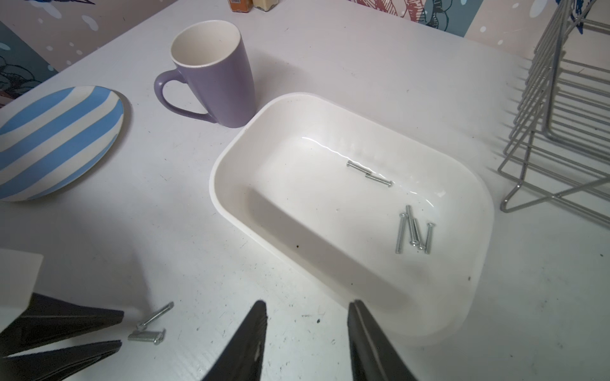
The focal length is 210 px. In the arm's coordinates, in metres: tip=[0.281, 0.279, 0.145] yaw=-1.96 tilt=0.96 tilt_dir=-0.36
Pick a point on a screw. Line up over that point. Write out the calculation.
Screw: at (149, 336)
Where the gripper would land: (310, 311)
Error right in the image ≈ -0.159 m
Error up in the image ≈ -0.022 m
Image right, in the arm's axes = (cos(yaw), sin(yaw)) = (cos(-1.96), sin(-1.96)) = (-0.379, -0.925)
Image up, in the arm's axes = (-sin(yaw), cos(yaw)) = (0.925, -0.379)
Move = error right * image right + error up * image up = -0.159 * (-0.379, -0.925) + (-0.022) * (0.925, -0.379) = (0.040, 0.155) m
New position = tip + move = (0.281, 0.279) + (0.040, 0.155) = (0.321, 0.434) m
Distance to move = sqrt(0.040^2 + 0.155^2) = 0.160 m
Lined up before the move (within 0.02 m)? 0.160 >= 0.02, so no
